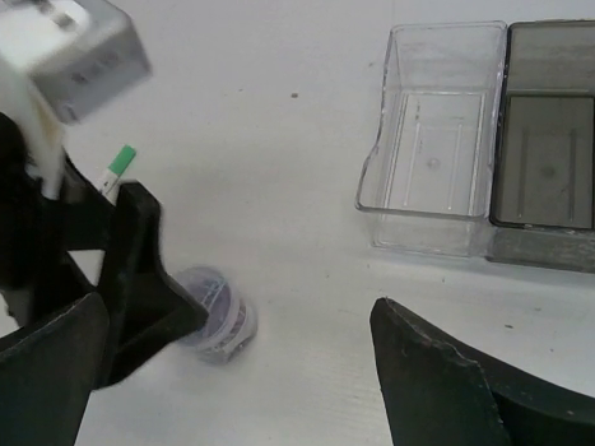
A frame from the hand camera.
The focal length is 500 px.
Advance the TCP 40 centimetres along its approach direction: would it remain short of the grey container at x=568, y=194? True or false? -> False
lateral offset of the grey container at x=568, y=194 from the gripper fingers, in centimeters? No need to be exact. Spell it out. -> Right twenty-two centimetres
